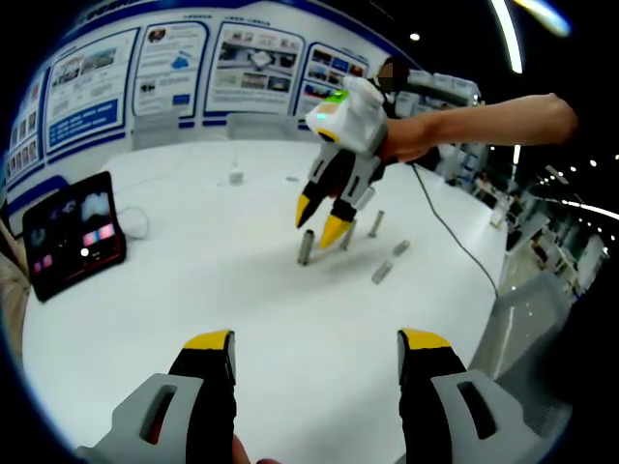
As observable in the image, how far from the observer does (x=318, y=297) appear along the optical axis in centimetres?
26.0

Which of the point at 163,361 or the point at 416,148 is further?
the point at 416,148

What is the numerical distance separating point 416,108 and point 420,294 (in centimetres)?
284.7

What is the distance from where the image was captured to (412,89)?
2.123m

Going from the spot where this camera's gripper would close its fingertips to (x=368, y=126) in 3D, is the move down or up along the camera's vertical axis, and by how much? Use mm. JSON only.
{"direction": "up", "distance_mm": 171}

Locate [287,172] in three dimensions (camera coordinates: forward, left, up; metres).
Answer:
(0.620, 0.079, 0.203)

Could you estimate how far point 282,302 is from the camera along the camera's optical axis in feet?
0.793

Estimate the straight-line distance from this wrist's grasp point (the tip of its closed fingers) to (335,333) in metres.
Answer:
0.118

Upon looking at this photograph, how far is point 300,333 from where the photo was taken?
0.695 ft

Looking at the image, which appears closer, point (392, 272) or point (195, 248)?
point (195, 248)

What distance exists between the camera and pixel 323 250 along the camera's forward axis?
0.341m

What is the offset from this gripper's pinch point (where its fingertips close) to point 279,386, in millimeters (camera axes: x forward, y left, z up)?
(41, 36, -84)

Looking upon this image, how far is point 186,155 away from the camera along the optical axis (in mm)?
628

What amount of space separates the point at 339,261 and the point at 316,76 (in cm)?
242.8

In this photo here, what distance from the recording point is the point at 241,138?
954mm

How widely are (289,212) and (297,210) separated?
14.0cm

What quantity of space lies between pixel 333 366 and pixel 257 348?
0.081 m

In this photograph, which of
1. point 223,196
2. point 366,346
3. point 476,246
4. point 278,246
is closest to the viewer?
point 366,346

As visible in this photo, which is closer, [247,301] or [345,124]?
[345,124]

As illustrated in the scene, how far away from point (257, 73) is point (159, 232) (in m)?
2.078

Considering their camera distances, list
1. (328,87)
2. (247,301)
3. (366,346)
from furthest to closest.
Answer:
(328,87), (247,301), (366,346)

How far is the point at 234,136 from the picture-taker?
92.8 cm

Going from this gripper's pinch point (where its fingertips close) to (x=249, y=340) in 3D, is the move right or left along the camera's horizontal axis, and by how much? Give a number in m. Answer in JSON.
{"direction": "left", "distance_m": 0.071}

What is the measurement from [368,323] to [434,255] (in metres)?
0.272

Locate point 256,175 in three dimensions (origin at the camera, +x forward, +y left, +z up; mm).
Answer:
(552, 160, 176)

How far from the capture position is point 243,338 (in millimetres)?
189

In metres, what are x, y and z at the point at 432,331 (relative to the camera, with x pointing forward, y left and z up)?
(0.237, -0.173, -0.136)
